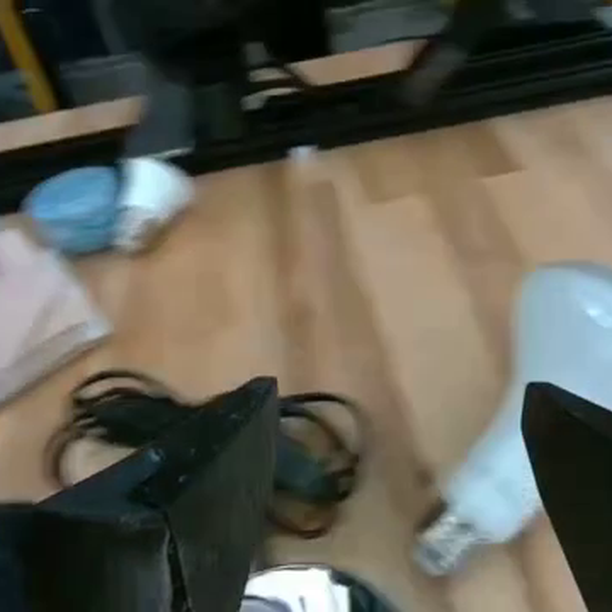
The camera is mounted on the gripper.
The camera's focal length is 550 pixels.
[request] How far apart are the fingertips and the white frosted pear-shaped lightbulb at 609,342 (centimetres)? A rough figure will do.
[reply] 13
